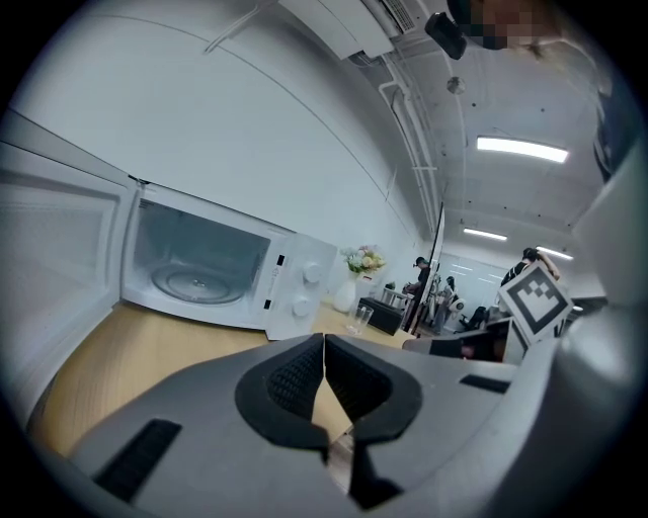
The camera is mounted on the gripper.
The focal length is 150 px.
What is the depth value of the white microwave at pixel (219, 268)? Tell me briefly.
48.3 cm, roughly.

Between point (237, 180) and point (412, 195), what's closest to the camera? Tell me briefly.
Looks like point (237, 180).

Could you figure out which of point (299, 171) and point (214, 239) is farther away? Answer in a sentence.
My answer is point (299, 171).

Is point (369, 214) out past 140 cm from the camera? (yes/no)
yes

